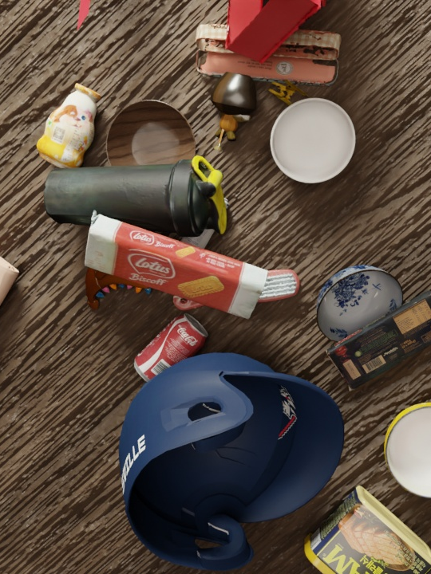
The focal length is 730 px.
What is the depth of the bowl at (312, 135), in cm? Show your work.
Edges: (269, 140), (356, 140)
Actual size across the line of sight ≈ 10.9 cm
Apparent size = 356 - 269 = 87 px
Depth = focal length * actual size / apparent size = 730 * 10.9 / 87 = 91.5 cm
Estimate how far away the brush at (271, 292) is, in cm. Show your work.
Edges: (177, 309), (299, 279)
Actual size across the line of sight ≈ 16.5 cm
Apparent size = sqrt((299 - 177)^2 + (309 - 279)^2) = 126 px
Depth = focal length * actual size / apparent size = 730 * 16.5 / 126 = 95.6 cm
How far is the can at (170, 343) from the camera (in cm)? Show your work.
Edges: (141, 377), (199, 322)
Actual size across the line of sight ≈ 10.6 cm
Apparent size = sqrt((199 - 141)^2 + (377 - 322)^2) = 80 px
Depth = focal length * actual size / apparent size = 730 * 10.6 / 80 = 96.7 cm
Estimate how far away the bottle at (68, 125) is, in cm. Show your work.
Edges: (89, 88), (54, 166)
Actual size across the line of sight ≈ 11.2 cm
Apparent size = sqrt((89 - 54)^2 + (166 - 88)^2) = 85 px
Depth = focal length * actual size / apparent size = 730 * 11.2 / 85 = 96.2 cm
